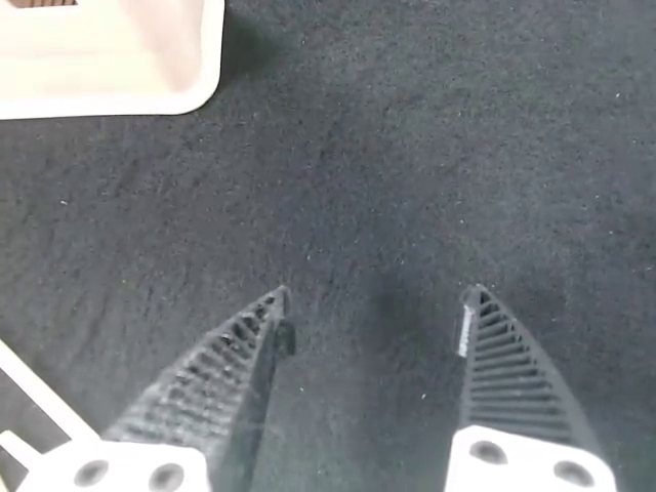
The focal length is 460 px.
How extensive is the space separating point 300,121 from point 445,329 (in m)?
0.097

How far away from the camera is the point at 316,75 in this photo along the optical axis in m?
0.190

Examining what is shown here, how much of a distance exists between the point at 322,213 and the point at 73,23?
99mm

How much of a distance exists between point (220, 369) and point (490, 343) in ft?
0.198

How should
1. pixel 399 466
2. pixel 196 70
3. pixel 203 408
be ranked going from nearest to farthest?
pixel 203 408 < pixel 399 466 < pixel 196 70

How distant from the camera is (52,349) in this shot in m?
0.164

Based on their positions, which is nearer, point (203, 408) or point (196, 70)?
point (203, 408)

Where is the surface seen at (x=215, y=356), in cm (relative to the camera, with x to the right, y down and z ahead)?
(-2.6, 2.3, 9.9)

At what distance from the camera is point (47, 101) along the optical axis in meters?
0.183

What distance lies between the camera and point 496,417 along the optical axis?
87 mm

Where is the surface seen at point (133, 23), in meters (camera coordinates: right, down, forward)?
(-0.064, -0.070, 0.145)

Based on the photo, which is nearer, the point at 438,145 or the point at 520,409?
the point at 520,409

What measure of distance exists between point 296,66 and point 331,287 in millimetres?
94

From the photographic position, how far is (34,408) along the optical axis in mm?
158

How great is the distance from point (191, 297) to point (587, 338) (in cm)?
13.9

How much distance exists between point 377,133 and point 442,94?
0.031 metres

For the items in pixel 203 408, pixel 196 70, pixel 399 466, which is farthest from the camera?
pixel 196 70

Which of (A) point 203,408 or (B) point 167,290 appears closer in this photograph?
(A) point 203,408

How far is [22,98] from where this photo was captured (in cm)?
18.1

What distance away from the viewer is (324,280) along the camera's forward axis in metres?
0.167

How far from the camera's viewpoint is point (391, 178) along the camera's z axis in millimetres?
176

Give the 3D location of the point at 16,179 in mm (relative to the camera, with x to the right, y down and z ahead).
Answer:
(-127, -26, 182)

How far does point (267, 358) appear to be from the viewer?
10.7 cm
